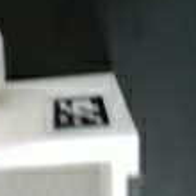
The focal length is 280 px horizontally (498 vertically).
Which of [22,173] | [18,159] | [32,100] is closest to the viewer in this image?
[18,159]

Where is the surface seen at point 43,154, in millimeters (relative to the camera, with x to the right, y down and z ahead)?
(-18, 11, 93)

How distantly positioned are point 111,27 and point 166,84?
0.032 metres

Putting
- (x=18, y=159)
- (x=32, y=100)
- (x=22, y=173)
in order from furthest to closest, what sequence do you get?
(x=22, y=173)
(x=32, y=100)
(x=18, y=159)

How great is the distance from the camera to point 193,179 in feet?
0.500

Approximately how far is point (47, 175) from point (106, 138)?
5.6 centimetres

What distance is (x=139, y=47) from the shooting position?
13.5 centimetres

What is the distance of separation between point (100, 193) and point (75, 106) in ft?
0.136

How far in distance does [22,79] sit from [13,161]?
0.140 ft

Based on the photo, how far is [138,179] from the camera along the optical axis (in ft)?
0.487

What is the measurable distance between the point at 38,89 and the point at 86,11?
0.030 meters

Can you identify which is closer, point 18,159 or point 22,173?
point 18,159

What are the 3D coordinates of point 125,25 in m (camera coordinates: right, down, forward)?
(0.013, -0.019, 0.132)

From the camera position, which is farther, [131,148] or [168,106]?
[168,106]

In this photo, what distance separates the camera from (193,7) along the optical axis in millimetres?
135

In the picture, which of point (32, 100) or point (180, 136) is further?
point (180, 136)

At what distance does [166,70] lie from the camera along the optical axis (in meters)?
0.139

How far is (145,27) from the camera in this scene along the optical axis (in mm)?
134

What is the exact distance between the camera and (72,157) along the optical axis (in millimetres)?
94

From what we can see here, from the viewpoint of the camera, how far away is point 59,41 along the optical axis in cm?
13.0

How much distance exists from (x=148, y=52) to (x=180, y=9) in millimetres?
18

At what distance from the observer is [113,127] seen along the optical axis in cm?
10.0

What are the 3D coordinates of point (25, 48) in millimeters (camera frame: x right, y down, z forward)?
(-34, -13, 128)
